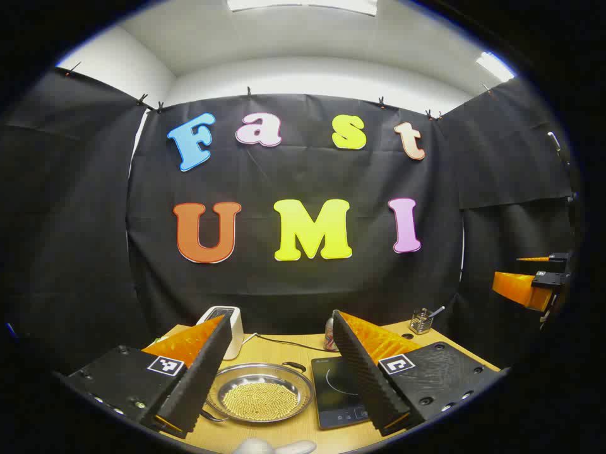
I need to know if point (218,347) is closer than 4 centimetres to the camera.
no
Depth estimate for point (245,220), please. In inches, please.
29.6 inches
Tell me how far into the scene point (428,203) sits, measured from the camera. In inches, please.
32.4 inches
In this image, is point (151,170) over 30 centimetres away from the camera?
yes
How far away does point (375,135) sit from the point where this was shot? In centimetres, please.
81.8 centimetres
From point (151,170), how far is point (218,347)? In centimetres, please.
95.8 centimetres
